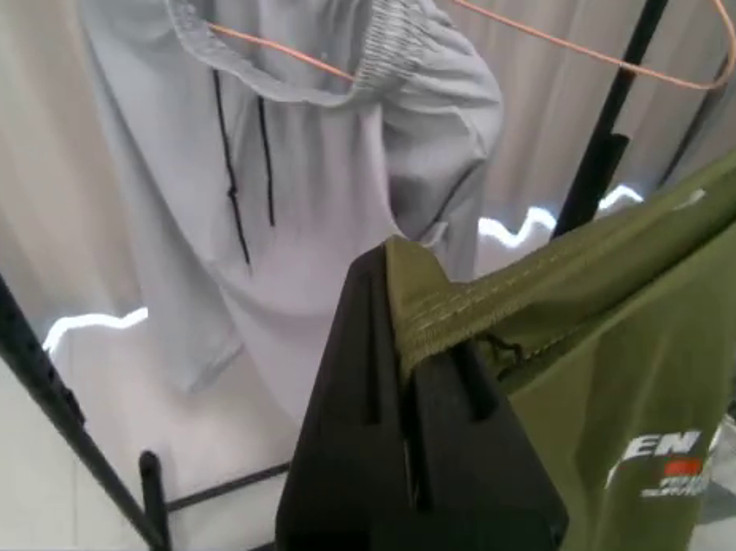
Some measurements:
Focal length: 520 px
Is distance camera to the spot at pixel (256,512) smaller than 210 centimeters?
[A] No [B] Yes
B
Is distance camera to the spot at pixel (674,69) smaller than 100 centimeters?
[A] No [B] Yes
A
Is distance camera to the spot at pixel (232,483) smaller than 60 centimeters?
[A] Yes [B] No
B
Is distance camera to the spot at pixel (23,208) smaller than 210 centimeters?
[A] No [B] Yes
B
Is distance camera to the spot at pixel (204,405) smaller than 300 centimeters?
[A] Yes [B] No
A
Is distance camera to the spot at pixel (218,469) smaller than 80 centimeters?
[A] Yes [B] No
B
